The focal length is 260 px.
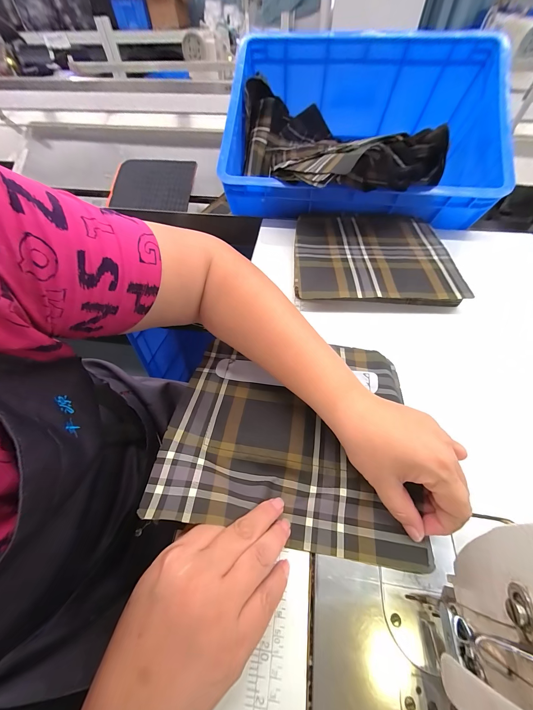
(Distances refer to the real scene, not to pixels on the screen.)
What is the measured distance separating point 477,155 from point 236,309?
65.4 cm

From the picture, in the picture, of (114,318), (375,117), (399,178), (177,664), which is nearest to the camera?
(177,664)

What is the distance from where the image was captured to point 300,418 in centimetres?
28.2

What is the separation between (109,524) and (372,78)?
99.2 centimetres

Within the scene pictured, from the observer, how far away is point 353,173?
0.39 metres

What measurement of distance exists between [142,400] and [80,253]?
0.28m

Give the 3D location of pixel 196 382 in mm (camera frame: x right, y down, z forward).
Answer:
(-83, 32, 303)

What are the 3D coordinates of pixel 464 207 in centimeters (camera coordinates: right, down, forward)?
(36.8, -27.4, 47.7)

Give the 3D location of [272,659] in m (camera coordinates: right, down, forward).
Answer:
(0.004, 0.218, 0.183)

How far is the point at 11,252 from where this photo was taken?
0.16m

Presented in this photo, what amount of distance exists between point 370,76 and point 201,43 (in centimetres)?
124.5

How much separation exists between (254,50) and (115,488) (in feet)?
2.87

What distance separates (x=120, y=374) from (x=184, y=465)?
0.951ft

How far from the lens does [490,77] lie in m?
0.51

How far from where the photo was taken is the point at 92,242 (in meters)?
0.19

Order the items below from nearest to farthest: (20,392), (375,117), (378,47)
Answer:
(20,392) < (378,47) < (375,117)

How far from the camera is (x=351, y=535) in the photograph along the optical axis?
0.733 feet

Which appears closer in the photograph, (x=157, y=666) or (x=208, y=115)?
(x=157, y=666)

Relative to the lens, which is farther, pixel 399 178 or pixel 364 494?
pixel 399 178

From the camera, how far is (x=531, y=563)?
0.09m

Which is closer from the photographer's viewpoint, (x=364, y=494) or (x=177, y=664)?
(x=177, y=664)

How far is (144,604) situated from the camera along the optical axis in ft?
0.52

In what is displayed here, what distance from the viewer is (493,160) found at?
0.48 m
